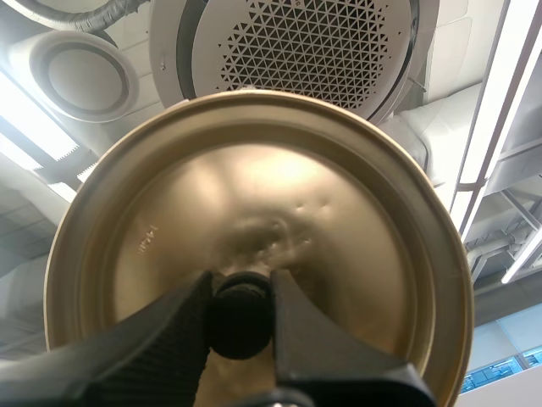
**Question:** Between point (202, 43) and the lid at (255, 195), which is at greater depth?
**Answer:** That would be point (202, 43).

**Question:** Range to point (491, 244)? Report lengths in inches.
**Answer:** Estimated at 113.2 in.

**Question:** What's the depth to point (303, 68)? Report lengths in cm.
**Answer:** I'd say 88.9 cm.

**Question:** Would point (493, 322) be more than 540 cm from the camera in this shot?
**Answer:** no

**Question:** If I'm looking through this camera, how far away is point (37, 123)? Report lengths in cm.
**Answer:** Roughly 112.0 cm from the viewpoint.

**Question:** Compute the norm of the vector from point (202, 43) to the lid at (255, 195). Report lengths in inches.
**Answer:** Just about 27.9 in.

